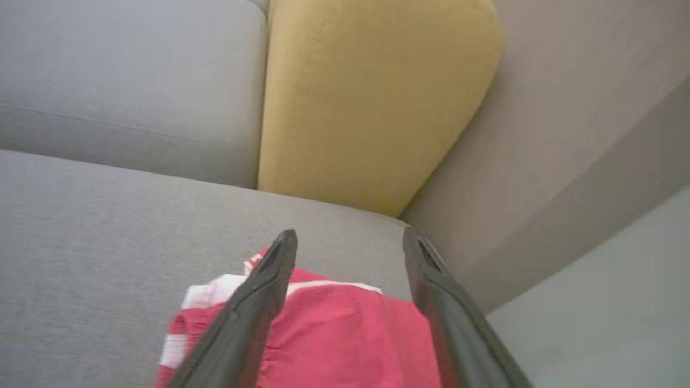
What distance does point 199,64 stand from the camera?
571 mm

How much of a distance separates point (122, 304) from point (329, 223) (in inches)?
9.23

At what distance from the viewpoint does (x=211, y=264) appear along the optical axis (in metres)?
0.253

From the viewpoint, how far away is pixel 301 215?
0.360 metres

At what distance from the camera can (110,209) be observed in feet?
0.850

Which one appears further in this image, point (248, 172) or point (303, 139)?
point (248, 172)

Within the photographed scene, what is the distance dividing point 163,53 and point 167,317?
58.5 centimetres

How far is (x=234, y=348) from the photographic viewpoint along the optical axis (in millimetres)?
61

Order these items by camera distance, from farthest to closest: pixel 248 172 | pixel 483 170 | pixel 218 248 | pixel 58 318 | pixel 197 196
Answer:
pixel 248 172 → pixel 483 170 → pixel 197 196 → pixel 218 248 → pixel 58 318

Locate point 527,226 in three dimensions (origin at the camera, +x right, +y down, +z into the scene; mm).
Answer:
(249, 14, 359)

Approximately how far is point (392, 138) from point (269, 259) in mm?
354

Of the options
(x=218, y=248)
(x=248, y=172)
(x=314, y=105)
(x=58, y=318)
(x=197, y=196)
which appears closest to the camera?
(x=58, y=318)

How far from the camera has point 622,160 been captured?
11.18 inches

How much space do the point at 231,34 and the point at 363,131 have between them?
0.694 metres

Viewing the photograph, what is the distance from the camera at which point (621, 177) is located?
29.9cm

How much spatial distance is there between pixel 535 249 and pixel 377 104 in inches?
12.21

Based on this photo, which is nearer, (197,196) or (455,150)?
(197,196)

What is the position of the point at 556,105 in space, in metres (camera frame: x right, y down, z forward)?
(0.272, -0.143, 0.334)

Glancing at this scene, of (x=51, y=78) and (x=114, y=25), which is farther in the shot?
(x=114, y=25)

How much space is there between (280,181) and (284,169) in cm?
2.8

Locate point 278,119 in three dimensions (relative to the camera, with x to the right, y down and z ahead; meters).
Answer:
(-0.105, -0.152, 0.416)

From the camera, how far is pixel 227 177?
47.5cm

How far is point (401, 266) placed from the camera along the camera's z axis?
1.194ft
